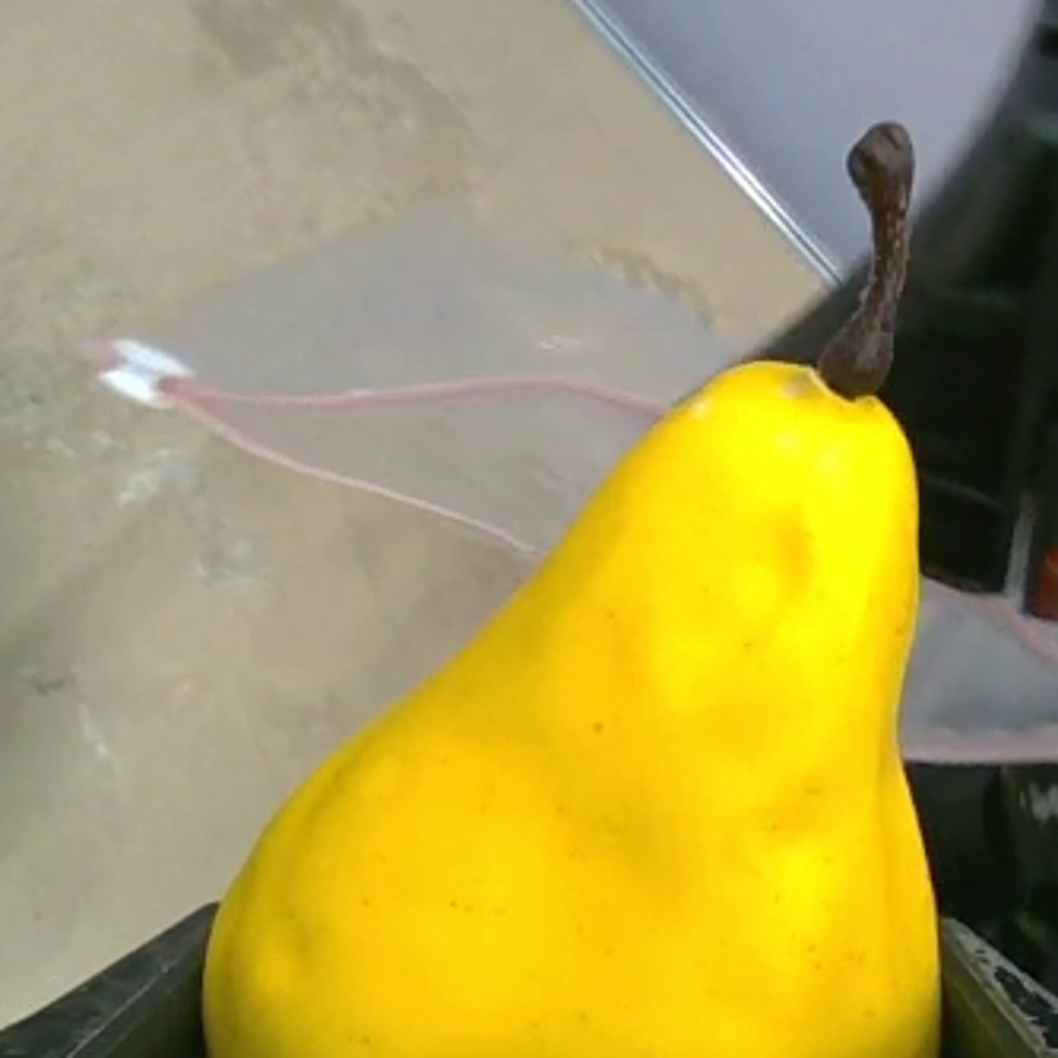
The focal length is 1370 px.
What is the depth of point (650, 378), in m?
0.630
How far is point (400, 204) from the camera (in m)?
0.585
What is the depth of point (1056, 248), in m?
0.216
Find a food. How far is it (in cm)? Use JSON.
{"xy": [568, 986], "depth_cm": 10.3}
